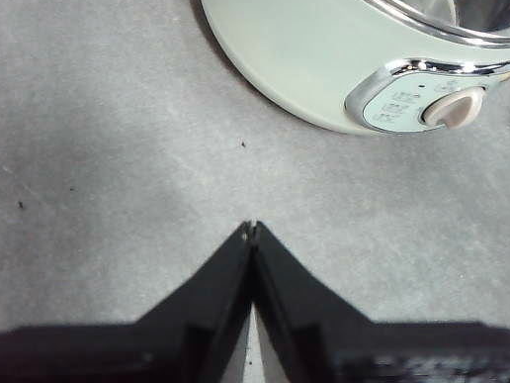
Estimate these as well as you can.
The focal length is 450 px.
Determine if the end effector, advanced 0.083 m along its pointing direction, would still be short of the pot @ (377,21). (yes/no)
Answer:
Yes.
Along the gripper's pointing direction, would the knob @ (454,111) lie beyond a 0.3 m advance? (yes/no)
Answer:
No.
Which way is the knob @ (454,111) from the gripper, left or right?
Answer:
right
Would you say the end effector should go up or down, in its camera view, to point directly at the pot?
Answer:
up
